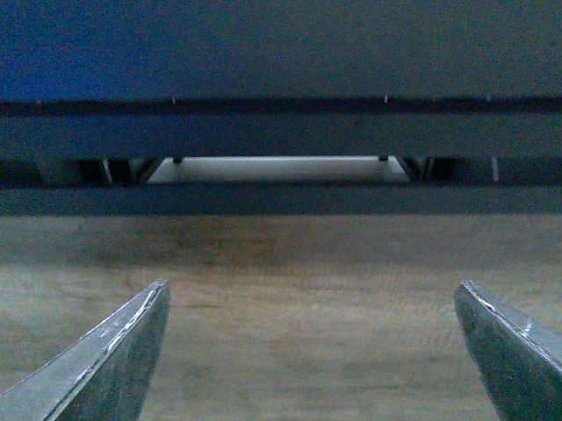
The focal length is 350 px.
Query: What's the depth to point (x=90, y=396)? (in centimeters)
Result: 6.6
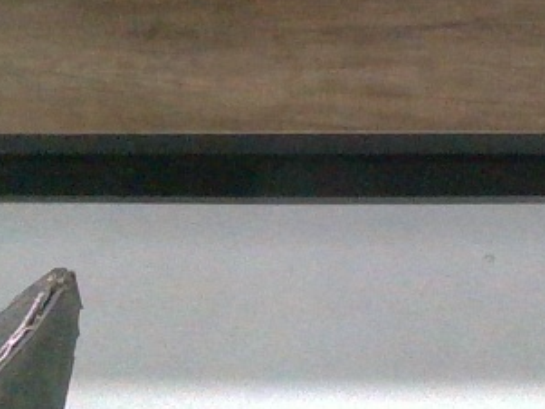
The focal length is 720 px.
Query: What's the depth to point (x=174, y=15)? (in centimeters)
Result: 81.7
